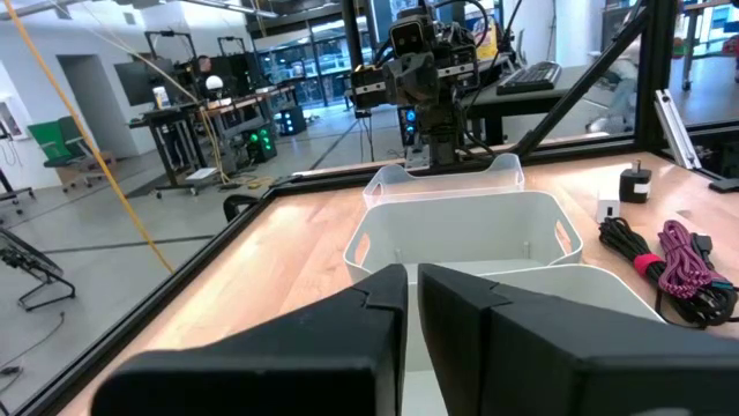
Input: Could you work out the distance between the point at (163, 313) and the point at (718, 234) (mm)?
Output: 647 mm
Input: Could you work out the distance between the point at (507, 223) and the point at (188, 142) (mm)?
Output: 3813 mm
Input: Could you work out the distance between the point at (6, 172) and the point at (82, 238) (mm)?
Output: 2226 mm
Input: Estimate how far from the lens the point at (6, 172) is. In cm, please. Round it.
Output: 434 cm
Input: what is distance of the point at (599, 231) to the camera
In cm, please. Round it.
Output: 45 cm
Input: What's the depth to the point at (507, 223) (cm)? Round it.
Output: 42 cm
